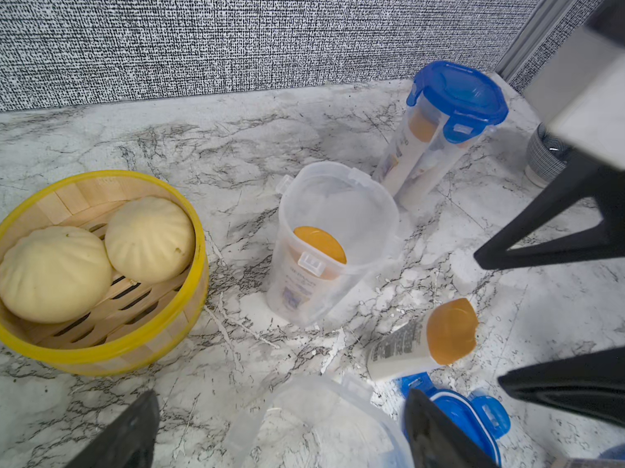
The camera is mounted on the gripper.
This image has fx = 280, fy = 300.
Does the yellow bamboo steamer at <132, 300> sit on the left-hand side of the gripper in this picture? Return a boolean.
True
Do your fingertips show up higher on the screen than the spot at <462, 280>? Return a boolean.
False
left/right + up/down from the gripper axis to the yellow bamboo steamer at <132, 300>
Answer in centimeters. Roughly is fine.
left: 12, down: 6
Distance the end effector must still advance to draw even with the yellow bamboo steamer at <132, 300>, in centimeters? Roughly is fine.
13
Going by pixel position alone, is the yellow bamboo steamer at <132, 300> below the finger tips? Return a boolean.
False
